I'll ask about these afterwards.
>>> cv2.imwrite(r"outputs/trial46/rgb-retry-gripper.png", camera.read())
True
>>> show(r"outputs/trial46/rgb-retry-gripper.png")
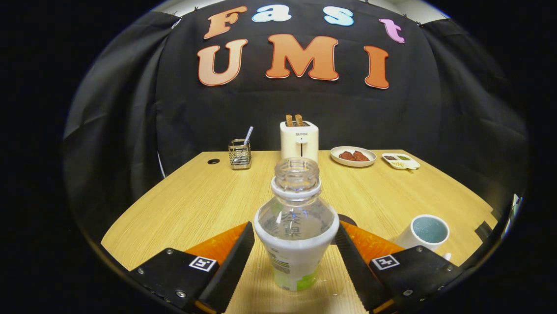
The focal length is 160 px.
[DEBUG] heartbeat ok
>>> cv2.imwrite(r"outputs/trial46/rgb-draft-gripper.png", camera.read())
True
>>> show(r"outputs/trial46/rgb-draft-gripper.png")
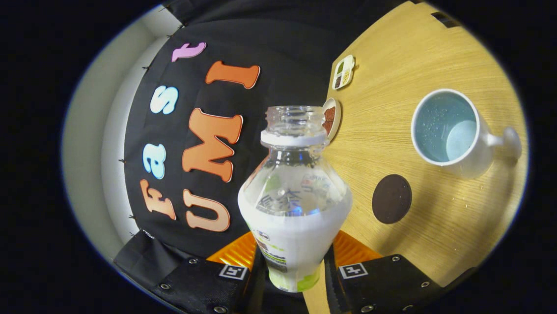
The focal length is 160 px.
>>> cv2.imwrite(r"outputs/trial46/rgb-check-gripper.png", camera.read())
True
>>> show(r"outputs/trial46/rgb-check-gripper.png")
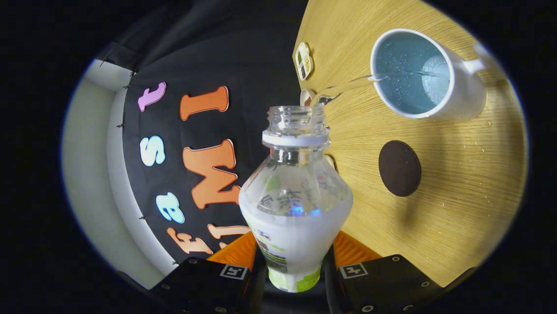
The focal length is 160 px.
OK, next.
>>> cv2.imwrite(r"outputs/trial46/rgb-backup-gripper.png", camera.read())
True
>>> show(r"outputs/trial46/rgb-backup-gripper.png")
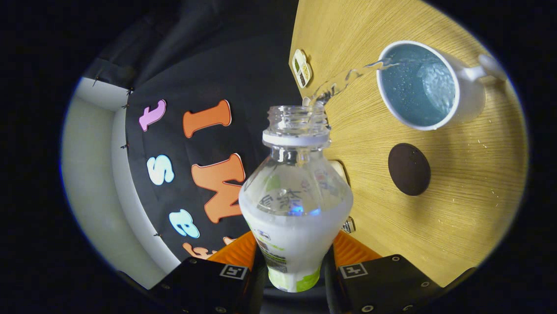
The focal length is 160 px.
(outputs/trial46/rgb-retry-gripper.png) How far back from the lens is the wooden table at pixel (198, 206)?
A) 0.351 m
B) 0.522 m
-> A) 0.351 m
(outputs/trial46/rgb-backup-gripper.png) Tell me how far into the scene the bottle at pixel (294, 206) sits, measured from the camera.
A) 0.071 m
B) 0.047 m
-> A) 0.071 m
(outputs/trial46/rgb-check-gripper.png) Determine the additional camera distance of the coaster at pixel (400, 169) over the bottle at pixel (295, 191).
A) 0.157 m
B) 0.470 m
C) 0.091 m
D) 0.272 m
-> A) 0.157 m
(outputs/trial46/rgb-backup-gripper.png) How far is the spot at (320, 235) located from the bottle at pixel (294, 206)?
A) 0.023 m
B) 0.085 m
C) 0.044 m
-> A) 0.023 m
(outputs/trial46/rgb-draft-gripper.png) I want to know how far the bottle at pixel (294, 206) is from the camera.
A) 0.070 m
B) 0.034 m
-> A) 0.070 m
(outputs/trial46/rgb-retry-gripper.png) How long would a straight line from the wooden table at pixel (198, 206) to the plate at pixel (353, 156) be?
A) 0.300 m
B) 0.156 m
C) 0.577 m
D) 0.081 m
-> C) 0.577 m
